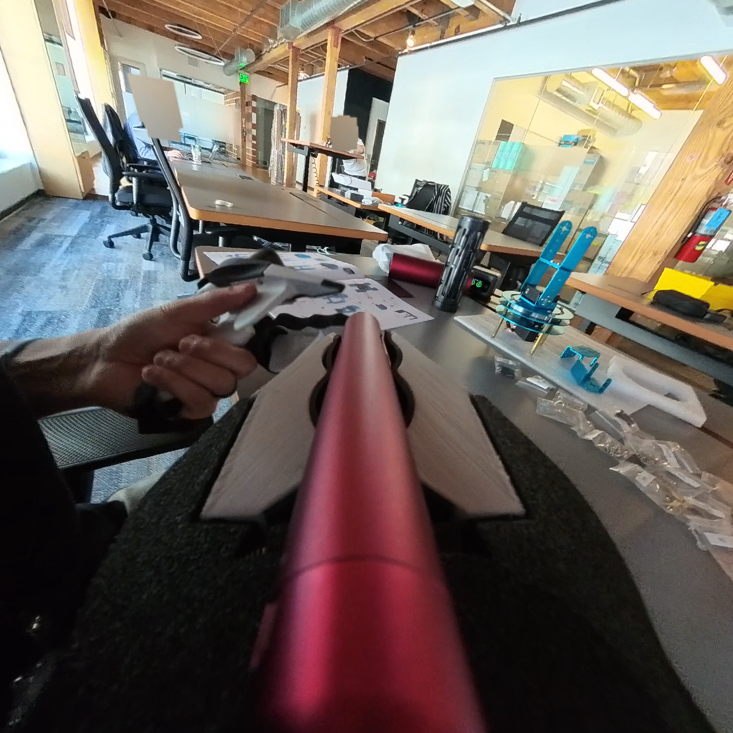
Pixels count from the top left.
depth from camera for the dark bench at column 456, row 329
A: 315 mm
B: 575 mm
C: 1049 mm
B

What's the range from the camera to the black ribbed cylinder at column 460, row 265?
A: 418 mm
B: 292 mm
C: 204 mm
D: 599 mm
D

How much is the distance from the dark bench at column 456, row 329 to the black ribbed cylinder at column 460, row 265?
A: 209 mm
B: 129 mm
B

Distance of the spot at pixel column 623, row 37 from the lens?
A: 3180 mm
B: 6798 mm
A

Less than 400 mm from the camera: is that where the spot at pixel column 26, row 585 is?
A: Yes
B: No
A

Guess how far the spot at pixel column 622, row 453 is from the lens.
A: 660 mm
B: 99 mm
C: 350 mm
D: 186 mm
C

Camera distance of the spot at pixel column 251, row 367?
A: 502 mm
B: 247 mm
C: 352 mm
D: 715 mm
B

